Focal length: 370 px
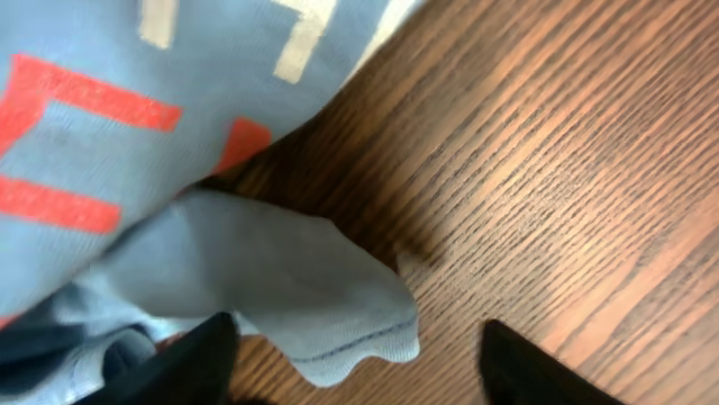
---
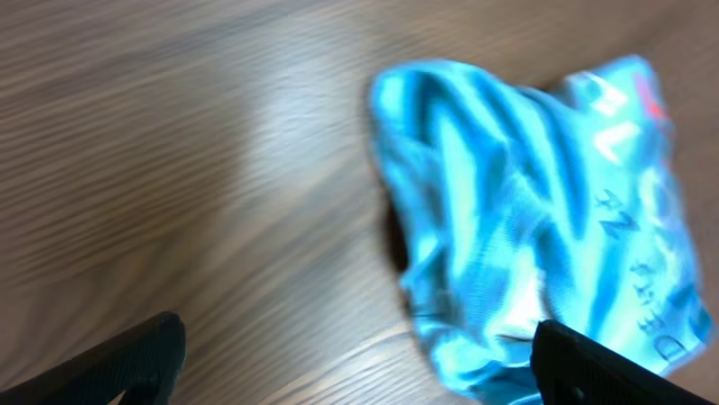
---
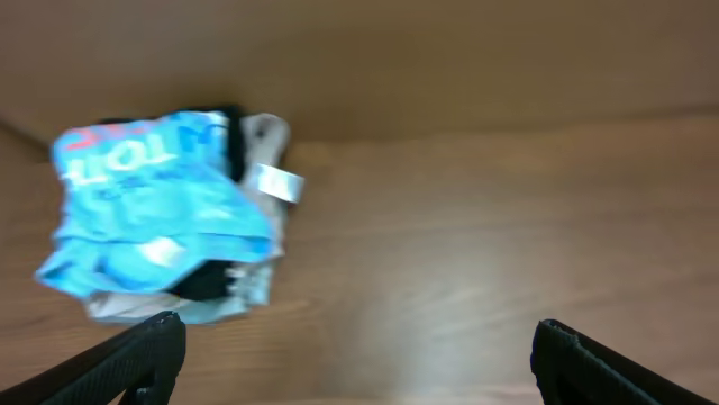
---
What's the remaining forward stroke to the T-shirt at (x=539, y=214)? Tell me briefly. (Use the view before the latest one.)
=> 10.1 centimeters along the approach axis.
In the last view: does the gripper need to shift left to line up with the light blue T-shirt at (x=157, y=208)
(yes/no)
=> Yes.
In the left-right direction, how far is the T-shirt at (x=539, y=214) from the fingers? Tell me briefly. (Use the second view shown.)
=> For the T-shirt at (x=539, y=214): 9.6 centimeters to the right.
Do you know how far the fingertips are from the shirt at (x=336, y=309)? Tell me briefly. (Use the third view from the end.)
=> 0.8 centimeters in a straight line.
